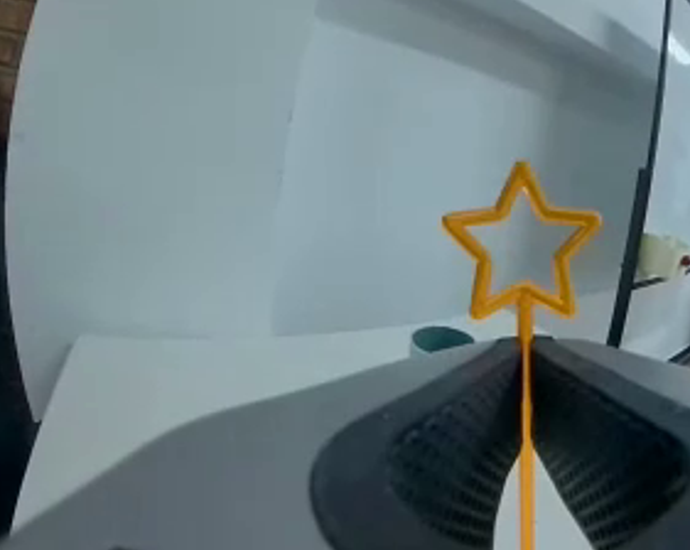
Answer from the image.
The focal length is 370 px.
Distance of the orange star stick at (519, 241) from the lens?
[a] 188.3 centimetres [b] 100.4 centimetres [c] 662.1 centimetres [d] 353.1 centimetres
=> b
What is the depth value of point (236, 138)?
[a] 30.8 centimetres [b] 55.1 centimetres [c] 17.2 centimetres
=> b
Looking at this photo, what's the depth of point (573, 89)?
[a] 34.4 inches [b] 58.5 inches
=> a
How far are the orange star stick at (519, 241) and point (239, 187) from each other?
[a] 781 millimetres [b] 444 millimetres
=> a
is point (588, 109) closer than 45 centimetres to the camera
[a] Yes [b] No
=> b
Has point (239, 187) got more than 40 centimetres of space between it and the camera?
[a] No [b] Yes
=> b
